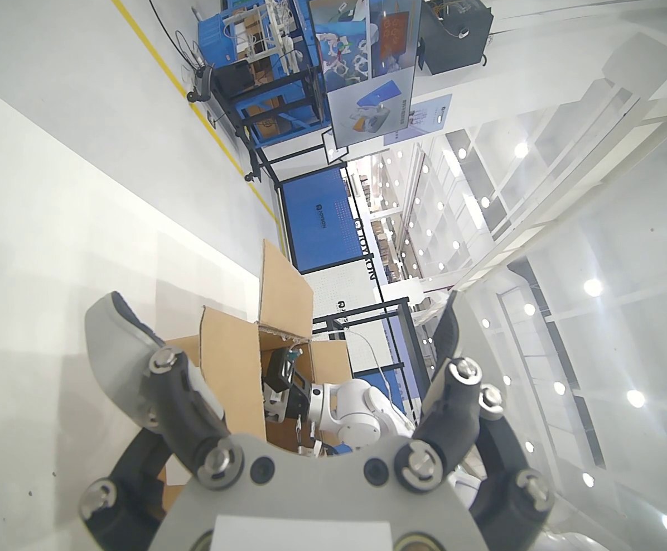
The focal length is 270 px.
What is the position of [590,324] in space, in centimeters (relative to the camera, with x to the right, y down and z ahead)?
(400.8, 75.8, 406.9)

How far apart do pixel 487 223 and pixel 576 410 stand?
11.507ft

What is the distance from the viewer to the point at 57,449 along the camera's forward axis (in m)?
0.204

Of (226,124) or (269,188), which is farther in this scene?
(269,188)

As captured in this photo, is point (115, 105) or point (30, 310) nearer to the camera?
point (30, 310)

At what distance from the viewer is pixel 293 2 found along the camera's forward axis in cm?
281.7

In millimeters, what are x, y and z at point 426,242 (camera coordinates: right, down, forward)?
(2181, -766, 6339)

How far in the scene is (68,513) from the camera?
0.637 feet

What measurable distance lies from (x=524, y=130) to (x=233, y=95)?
4.445 meters

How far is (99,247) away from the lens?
0.992ft

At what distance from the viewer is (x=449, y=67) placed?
3076mm

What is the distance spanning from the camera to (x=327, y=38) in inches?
79.48

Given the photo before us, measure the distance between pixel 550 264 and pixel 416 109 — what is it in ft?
11.761

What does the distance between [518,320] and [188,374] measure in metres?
6.465

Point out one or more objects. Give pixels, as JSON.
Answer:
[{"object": "box", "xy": [232, 361]}]

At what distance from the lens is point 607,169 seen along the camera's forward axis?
3.661m

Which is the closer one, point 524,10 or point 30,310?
point 30,310

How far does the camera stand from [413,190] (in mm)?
5800
